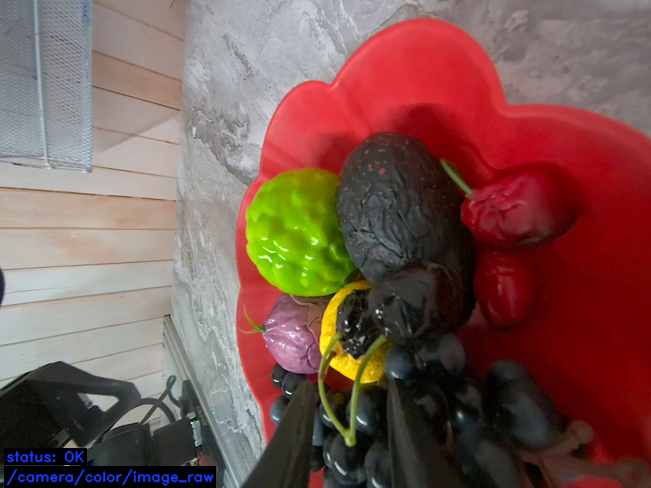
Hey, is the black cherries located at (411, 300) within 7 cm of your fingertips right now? yes
